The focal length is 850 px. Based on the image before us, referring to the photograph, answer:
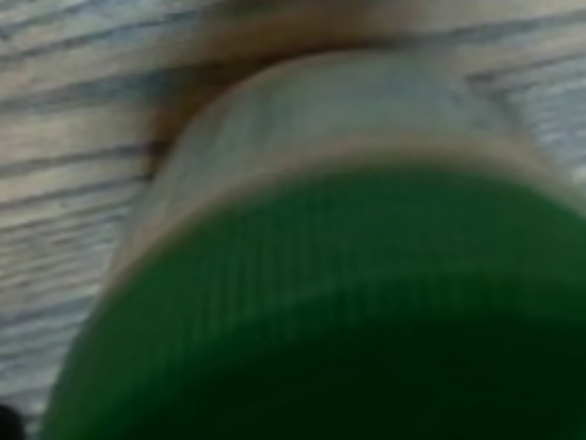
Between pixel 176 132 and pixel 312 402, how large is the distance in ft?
0.268

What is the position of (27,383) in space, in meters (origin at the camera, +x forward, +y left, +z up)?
(0.153, 0.045, -0.028)

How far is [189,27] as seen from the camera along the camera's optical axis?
0.431 feet

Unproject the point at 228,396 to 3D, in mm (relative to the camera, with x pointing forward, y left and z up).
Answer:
(63, 4, -13)

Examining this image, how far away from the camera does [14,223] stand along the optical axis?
143 mm

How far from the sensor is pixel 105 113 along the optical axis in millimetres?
136

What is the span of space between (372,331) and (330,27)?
7.8 centimetres

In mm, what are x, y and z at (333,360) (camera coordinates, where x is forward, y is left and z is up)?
(63, -3, -10)

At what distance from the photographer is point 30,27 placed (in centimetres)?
13.2

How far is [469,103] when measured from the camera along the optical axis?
0.420 ft

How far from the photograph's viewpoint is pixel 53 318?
0.149m

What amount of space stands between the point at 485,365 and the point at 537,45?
0.272 feet

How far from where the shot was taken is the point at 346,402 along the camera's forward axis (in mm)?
63

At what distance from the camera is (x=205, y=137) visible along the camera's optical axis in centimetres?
12.2

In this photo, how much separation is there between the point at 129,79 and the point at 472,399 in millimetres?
89

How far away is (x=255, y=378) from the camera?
0.063 meters
